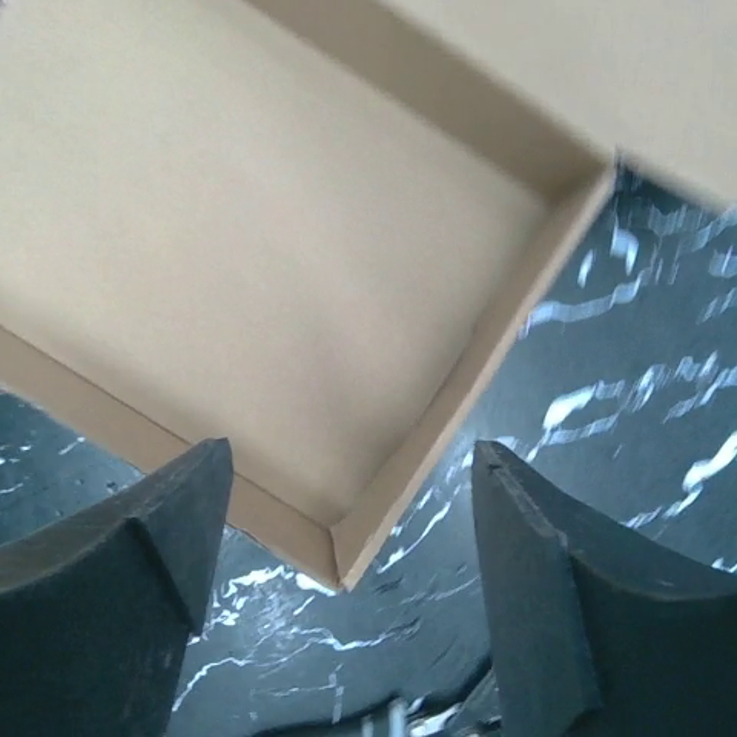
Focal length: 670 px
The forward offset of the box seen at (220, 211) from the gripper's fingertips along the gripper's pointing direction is 16.2 centimetres.
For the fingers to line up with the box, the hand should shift 6.1 centimetres left.
